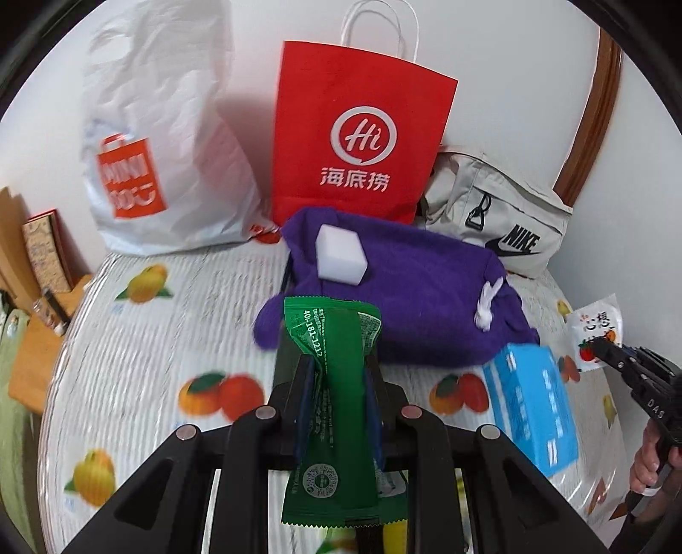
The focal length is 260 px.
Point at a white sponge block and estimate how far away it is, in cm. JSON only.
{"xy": [341, 254], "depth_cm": 29.5}
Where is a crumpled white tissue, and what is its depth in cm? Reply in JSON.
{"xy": [486, 307], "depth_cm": 30.5}
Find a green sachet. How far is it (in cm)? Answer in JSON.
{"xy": [335, 396], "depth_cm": 10.7}
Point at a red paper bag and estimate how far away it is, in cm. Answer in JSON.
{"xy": [358, 141], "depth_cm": 29.2}
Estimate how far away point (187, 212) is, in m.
0.25
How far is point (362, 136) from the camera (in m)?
0.29
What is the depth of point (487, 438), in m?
0.06
